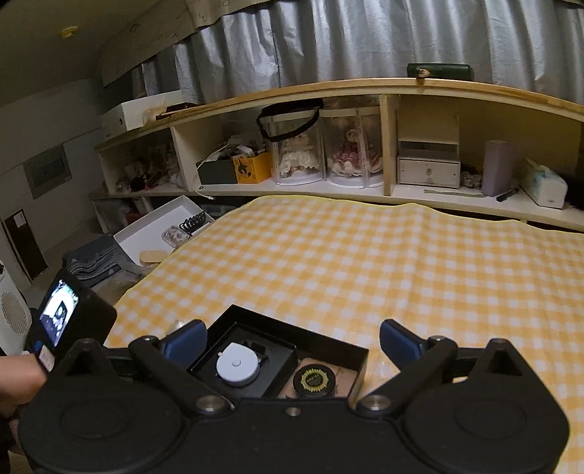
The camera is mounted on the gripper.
Which object, the surface at [127, 282] or the surface at [354, 304], has more distance to the camera?

The surface at [127, 282]

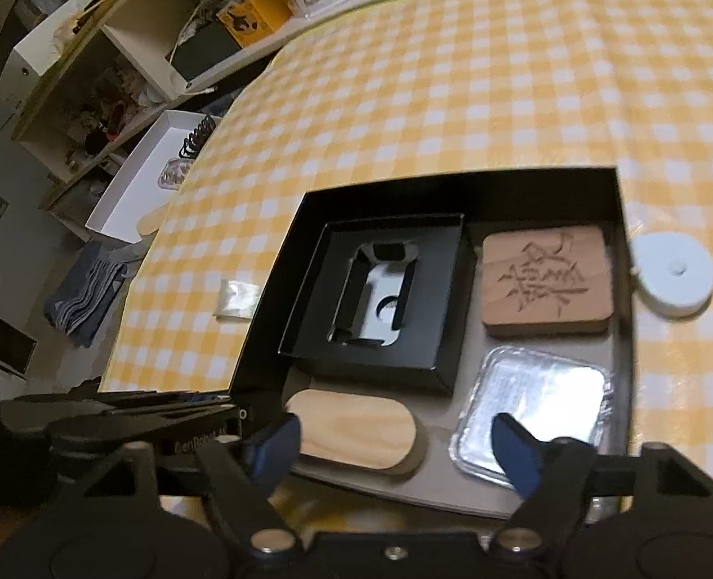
Which object, the surface at [381, 34] or the surface at [115, 312], has more distance to the camera?

The surface at [115, 312]

